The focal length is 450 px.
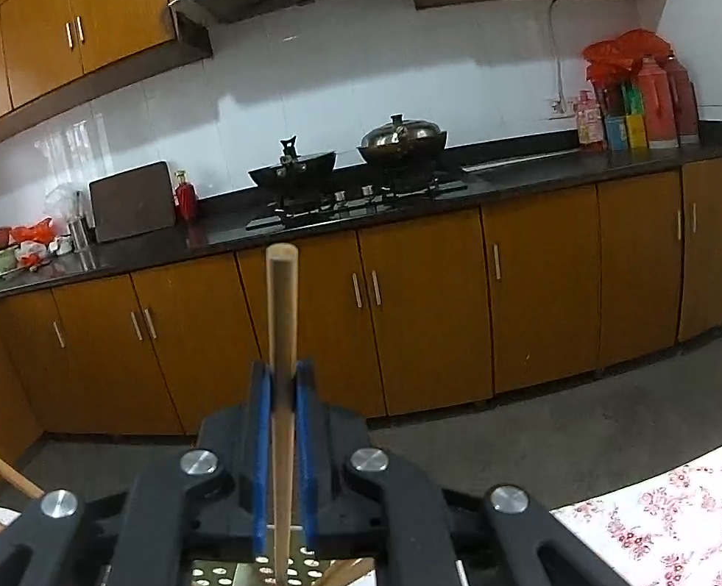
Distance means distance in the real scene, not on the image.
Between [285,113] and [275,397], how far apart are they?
1778mm

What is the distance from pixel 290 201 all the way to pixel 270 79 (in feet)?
1.89

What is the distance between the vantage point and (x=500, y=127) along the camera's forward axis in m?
1.72

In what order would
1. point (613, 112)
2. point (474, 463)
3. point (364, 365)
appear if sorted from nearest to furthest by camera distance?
point (474, 463) < point (364, 365) < point (613, 112)

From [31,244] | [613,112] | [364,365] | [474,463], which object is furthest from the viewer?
[31,244]

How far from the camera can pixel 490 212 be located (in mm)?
1283

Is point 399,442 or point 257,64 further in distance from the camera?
point 257,64

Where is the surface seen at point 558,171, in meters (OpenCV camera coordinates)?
(0.666, -0.383, 1.362)

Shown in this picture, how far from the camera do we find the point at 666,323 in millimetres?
1404

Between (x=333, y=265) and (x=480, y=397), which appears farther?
(x=480, y=397)

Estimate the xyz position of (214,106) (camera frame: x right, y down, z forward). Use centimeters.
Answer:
(-58.9, -77.6, 168.8)

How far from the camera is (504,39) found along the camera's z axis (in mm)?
1601

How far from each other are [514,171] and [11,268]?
2.22 meters

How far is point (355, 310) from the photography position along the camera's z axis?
1.38 metres

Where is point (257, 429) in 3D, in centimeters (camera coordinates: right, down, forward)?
(-2.1, 2.9, 9.1)

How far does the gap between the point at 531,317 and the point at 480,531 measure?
1426 mm

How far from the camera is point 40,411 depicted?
5.068 ft

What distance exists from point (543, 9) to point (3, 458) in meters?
2.92

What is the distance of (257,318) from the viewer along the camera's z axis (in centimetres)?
138.8

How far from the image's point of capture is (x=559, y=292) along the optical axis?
1365mm

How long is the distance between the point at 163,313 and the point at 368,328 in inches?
26.30

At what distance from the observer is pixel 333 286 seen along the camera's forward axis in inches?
53.30

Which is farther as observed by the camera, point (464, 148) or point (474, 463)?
point (464, 148)
